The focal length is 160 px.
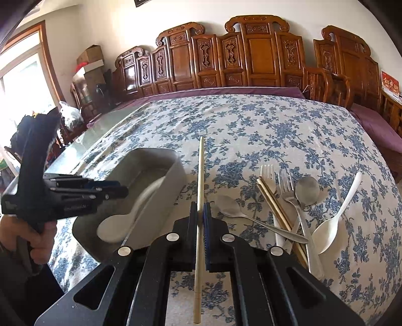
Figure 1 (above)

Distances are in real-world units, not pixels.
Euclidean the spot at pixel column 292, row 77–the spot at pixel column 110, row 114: 1.34 m
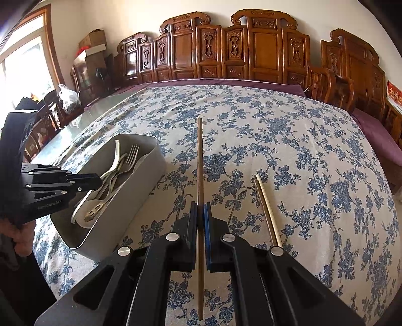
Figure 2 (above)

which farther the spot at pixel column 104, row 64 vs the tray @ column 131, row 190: the spot at pixel column 104, row 64
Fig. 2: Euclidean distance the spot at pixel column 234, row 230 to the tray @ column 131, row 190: 0.14 m
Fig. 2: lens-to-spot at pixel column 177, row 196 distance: 0.22 m
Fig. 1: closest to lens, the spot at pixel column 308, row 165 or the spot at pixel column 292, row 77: the spot at pixel column 308, row 165
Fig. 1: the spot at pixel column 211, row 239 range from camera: 0.08 m
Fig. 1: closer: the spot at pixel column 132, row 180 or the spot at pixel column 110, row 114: the spot at pixel column 132, row 180
